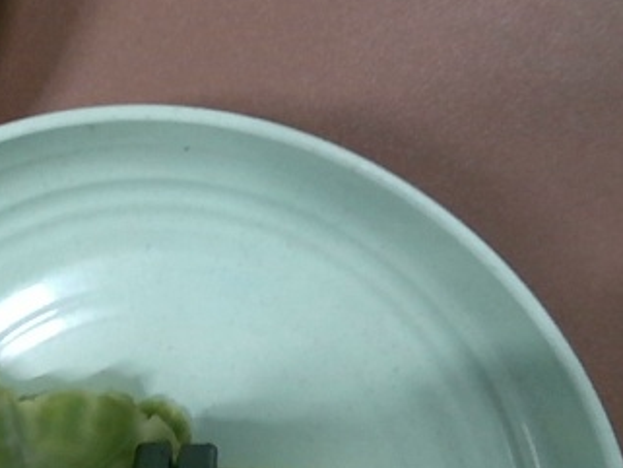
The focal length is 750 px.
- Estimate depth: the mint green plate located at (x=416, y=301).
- Roughly 158 mm from the viewpoint.
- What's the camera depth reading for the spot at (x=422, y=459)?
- The depth is 163 mm.
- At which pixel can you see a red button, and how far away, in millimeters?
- The camera can't see the red button from here.
